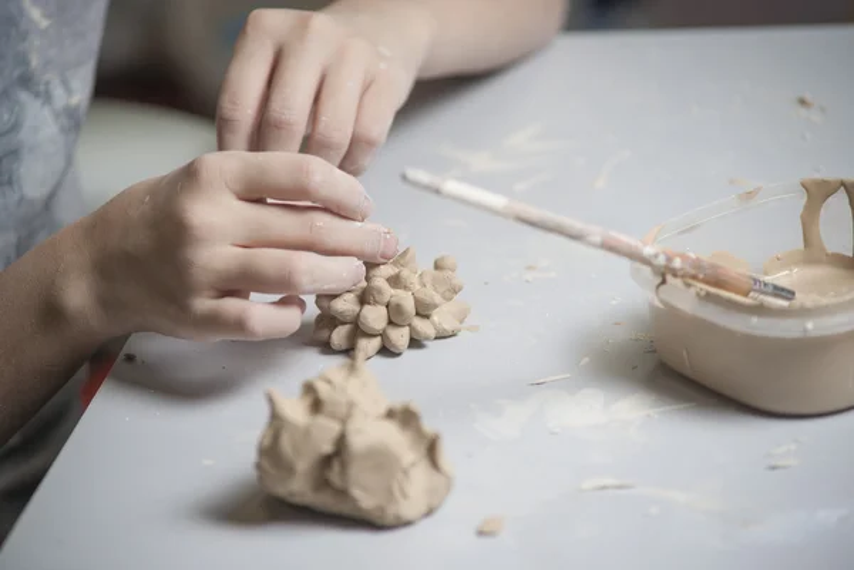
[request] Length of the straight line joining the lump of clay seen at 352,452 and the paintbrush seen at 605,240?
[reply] 14.4 centimetres
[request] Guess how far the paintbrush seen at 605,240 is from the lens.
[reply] 59.3 centimetres
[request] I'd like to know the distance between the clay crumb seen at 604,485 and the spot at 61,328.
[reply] 26.1 centimetres
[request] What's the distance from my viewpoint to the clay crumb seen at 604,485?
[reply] 56.2 centimetres
